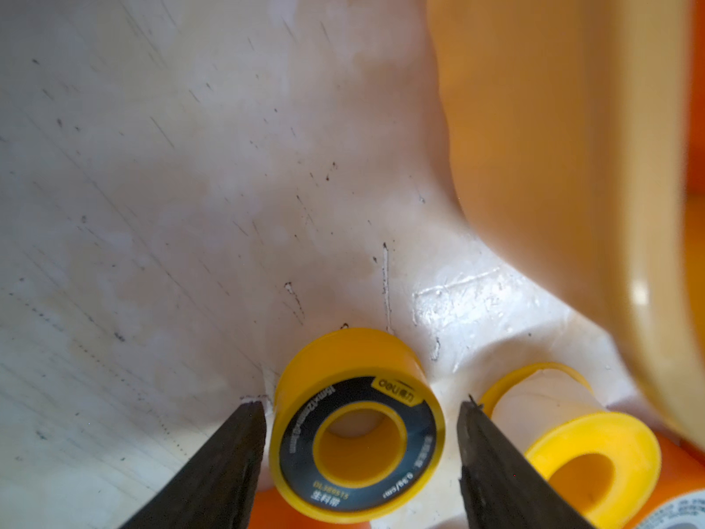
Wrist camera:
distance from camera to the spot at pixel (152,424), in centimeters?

9.6 cm

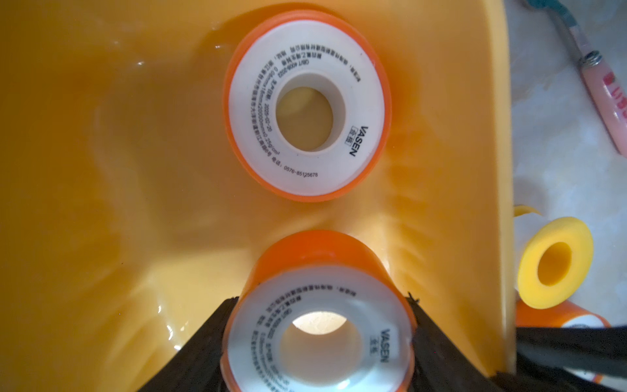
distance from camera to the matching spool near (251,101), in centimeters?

8.9 cm

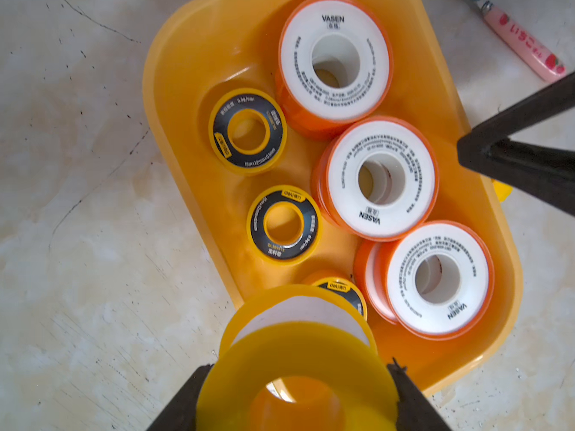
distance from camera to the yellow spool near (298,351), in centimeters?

7.0 cm

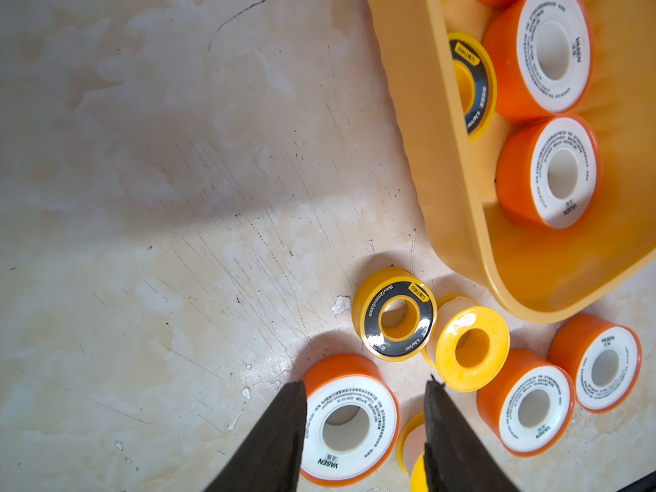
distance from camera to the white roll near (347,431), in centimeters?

18.2 cm

